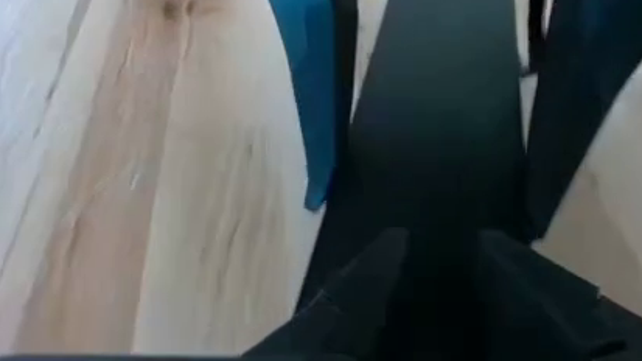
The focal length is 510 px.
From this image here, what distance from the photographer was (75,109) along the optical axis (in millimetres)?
211

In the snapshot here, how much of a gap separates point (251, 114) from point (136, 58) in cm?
6.2

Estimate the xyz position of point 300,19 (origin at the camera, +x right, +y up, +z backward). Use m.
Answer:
(-0.004, 0.035, -0.111)

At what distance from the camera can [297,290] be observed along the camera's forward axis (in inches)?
6.52

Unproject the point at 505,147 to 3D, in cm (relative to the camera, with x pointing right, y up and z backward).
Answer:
(5.0, 0.9, -13.1)

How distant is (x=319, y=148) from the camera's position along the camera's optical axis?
124mm

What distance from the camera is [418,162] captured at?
13.1cm

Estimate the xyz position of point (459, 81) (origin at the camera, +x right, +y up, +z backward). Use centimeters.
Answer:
(4.3, 3.1, -15.1)

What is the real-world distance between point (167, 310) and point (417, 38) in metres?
0.12

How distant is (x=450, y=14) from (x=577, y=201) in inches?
3.81

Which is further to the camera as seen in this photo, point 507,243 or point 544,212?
point 544,212

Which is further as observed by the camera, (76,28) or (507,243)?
(76,28)

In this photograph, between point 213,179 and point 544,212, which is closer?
point 544,212

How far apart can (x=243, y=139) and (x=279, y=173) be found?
0.076ft

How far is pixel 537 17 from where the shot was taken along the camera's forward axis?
0.977 ft

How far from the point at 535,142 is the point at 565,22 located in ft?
0.10

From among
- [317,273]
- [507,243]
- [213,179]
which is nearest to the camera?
[507,243]

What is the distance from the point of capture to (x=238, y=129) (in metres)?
0.21

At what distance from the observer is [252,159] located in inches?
7.94

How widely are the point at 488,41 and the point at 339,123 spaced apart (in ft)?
0.24

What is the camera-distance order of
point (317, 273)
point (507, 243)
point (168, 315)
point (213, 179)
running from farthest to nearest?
1. point (213, 179)
2. point (168, 315)
3. point (317, 273)
4. point (507, 243)

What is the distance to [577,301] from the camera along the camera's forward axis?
67 mm

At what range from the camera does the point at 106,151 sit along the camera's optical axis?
0.649 ft
